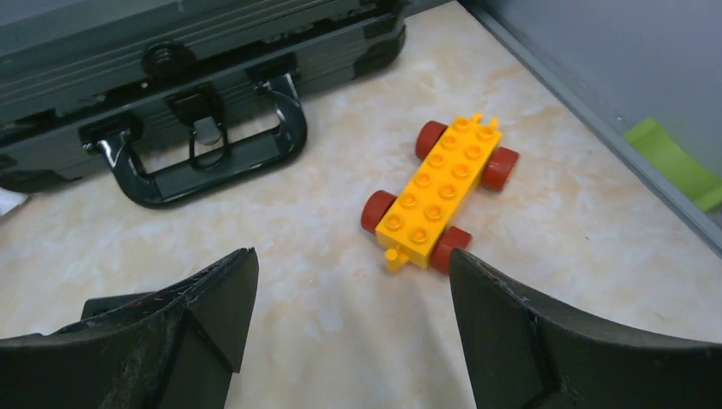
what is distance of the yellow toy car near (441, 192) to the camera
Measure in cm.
20.8 cm
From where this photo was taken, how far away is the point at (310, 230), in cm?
24.3 cm
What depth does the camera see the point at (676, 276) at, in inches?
7.7 in
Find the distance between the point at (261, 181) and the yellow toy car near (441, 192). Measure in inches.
5.3 in
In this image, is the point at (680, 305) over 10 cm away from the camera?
yes
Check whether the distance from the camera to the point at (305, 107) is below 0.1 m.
no
